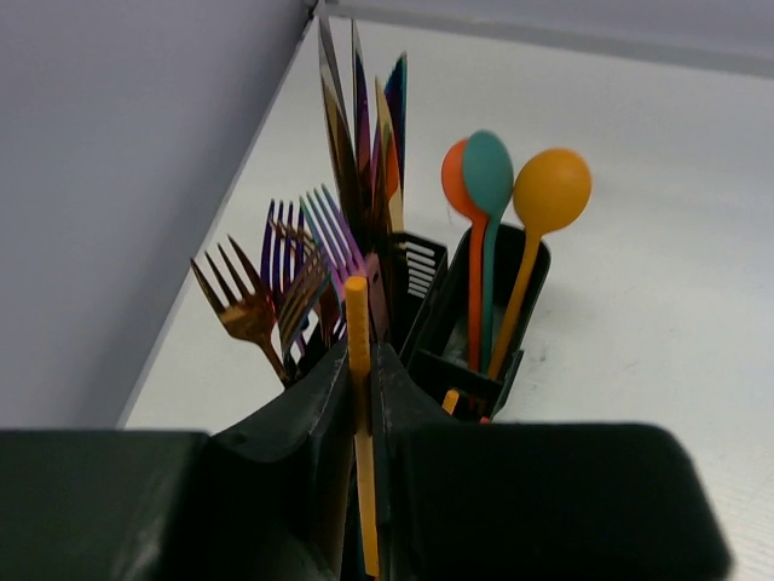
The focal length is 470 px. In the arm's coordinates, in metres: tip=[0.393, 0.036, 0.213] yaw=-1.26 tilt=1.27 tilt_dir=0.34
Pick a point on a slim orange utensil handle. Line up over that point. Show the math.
Slim orange utensil handle: at (357, 317)
Spot straight below the gripper: (364, 351)
Error right in the image ≈ 0.006 m
Error up in the image ≈ -0.005 m (measured parallel to the ground, though from here the point appears above the landing spot)
Image right, in the arm's axes = (cos(yaw), sin(yaw)) = (cos(-1.26), sin(-1.26)) = (0.306, -0.952)
Image up, in the arm's axes = (-sin(yaw), cos(yaw)) = (0.952, 0.306)
Move = error right × image right + error up × image up = 0.006 × (0.306, -0.952) + (-0.005) × (0.952, 0.306) = (-0.003, -0.007) m
Goal = tip + move = (0.393, 0.036) + (-0.003, -0.007) = (0.390, 0.029) m
Distance to move = √((-0.003)² + (-0.007)²) = 0.008 m
Lined up before the move (within 0.02 m)? 0.008 < 0.02, so yes
